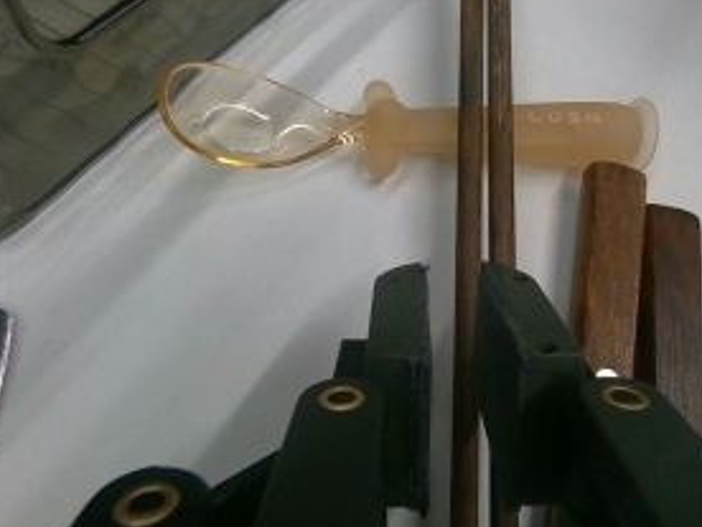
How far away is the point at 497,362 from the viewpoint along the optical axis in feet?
0.262

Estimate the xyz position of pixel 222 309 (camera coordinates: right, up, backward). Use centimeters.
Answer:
(-2.9, -1.1, -12.9)

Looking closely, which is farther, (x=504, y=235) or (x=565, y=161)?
(x=565, y=161)

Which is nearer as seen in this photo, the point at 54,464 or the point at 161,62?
the point at 54,464

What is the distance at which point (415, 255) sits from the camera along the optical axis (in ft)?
0.456

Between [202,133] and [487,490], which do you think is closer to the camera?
[487,490]

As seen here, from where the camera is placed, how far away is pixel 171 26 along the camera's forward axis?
0.464ft

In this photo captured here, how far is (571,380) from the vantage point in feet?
0.229

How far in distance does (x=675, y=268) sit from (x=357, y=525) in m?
0.115

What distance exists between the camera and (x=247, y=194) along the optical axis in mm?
145

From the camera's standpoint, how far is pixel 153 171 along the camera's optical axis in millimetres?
146

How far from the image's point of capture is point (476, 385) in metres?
0.089

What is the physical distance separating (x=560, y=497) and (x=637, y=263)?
78 mm

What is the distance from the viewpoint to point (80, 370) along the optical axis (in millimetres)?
121

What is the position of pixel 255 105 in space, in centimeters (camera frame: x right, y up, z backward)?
(-2.6, 4.4, -15.7)

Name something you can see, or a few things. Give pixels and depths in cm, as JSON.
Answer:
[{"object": "chopsticks", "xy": [502, 126], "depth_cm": 13.2}, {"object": "spoon", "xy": [395, 120], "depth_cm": 14.5}]

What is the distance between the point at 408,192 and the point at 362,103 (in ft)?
0.109

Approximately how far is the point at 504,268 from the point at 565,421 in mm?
33
